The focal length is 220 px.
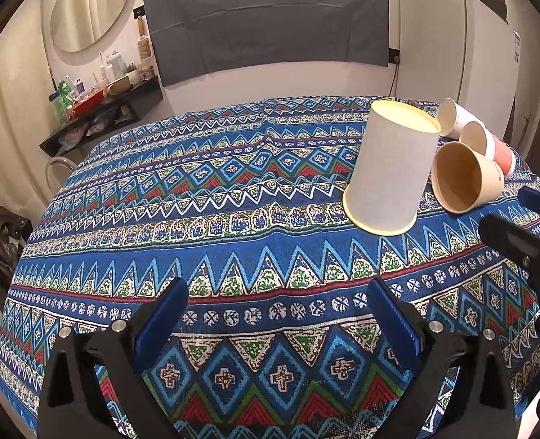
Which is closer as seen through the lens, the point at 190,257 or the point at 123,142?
the point at 190,257

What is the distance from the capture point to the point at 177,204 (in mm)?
218

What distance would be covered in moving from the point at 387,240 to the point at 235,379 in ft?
0.496

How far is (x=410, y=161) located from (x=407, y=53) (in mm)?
1153

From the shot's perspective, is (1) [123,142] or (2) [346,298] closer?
(2) [346,298]

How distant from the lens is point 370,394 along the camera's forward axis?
3.48 inches

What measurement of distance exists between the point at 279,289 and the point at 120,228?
0.590 feet

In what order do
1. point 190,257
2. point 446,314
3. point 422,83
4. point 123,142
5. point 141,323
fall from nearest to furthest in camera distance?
1. point 141,323
2. point 446,314
3. point 190,257
4. point 123,142
5. point 422,83

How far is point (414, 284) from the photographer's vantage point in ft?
0.434

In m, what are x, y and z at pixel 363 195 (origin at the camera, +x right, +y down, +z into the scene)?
(0.073, -0.019, 0.161)

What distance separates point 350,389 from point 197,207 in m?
0.200

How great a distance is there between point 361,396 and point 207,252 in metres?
0.154

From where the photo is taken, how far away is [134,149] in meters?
0.339

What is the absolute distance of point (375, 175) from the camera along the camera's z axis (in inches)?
5.64

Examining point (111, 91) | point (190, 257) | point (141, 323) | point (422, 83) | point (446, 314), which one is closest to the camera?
point (141, 323)

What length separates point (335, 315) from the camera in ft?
0.421

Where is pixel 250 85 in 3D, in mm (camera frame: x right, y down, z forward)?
(-99, -642, 921)

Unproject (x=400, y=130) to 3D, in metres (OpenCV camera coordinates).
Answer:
(0.081, -0.055, 0.112)

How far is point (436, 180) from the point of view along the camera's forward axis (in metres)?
0.187

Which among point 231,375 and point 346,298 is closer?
point 231,375

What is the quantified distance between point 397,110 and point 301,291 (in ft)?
0.481

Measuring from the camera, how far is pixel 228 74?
34.10 inches

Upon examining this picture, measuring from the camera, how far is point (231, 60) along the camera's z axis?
0.816 m
